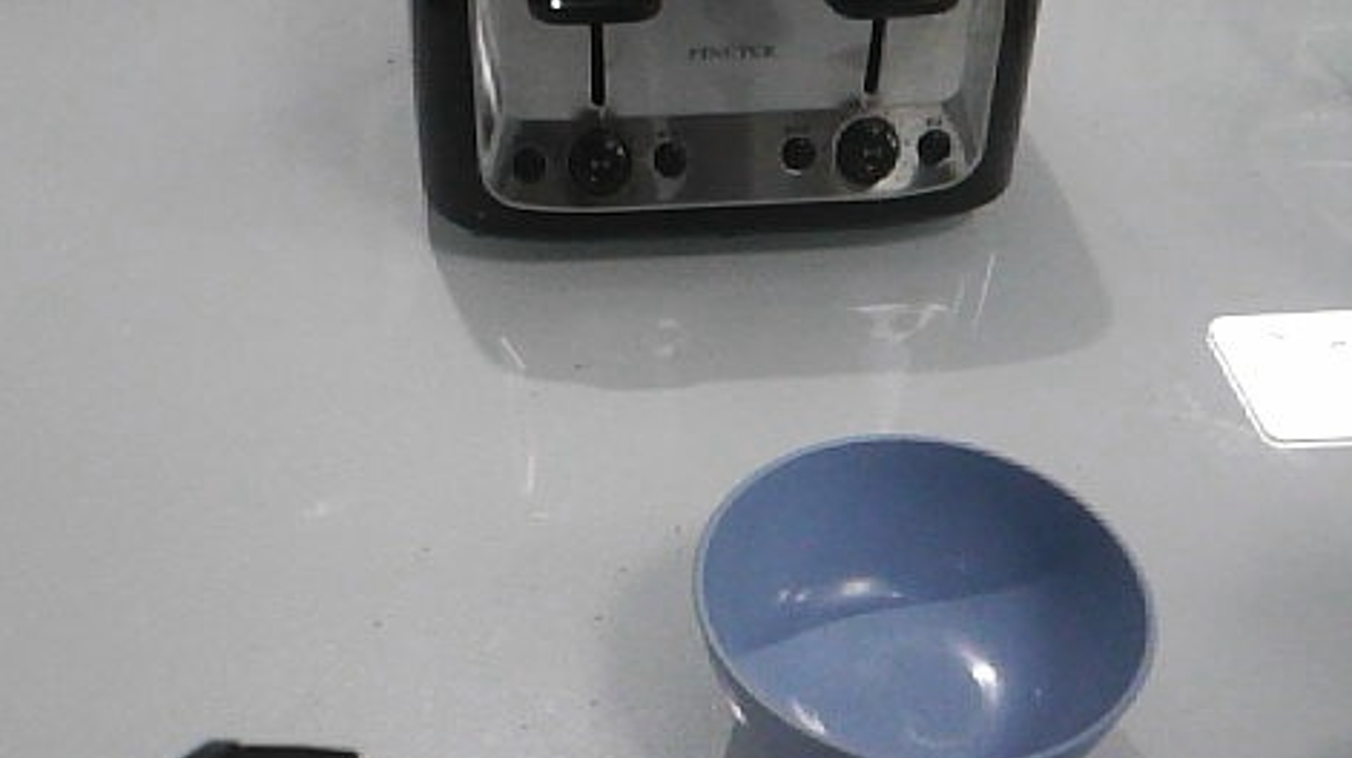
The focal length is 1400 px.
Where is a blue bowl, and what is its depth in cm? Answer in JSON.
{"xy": [914, 607], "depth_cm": 47.4}
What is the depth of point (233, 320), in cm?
59.6
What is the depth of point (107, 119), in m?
0.71
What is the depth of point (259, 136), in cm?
70.1
